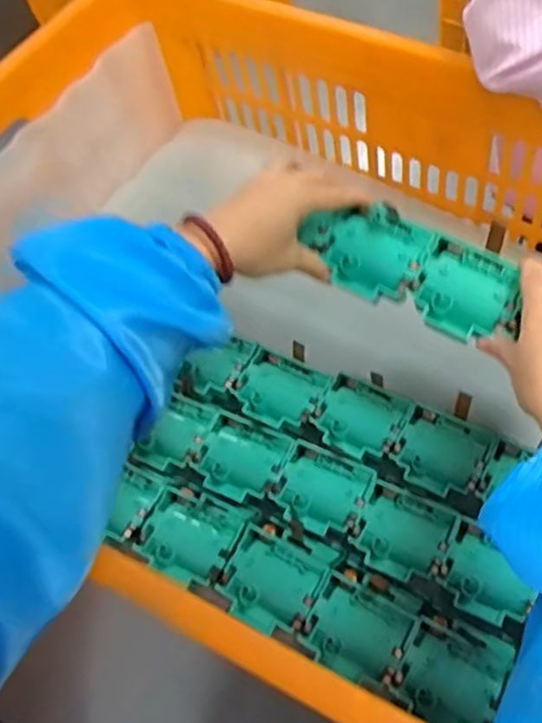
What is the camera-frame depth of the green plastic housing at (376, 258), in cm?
49.1
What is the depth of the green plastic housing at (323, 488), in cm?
54.7
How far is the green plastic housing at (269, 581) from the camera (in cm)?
51.4
